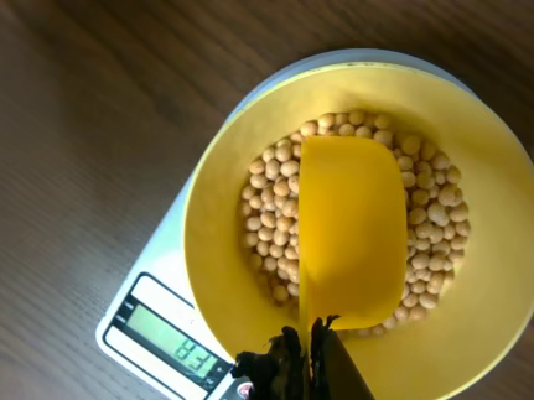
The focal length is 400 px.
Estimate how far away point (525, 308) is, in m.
0.129
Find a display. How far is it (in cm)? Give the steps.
Pixel: (155, 330)
Edge pixels: (131, 313), (210, 369)
Span in pixels = sqrt((210 - 131)**2 + (369 - 313)**2) = 97 px
True span ~ 5.2 cm
Distance from the camera = focal length * true span / span in pixels = 400 * 5.2 / 97 = 21.4 cm
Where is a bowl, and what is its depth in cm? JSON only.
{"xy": [425, 360], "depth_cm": 15.2}
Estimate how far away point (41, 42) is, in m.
0.213
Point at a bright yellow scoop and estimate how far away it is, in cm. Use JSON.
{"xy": [353, 216], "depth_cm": 11.9}
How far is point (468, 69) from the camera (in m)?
0.196
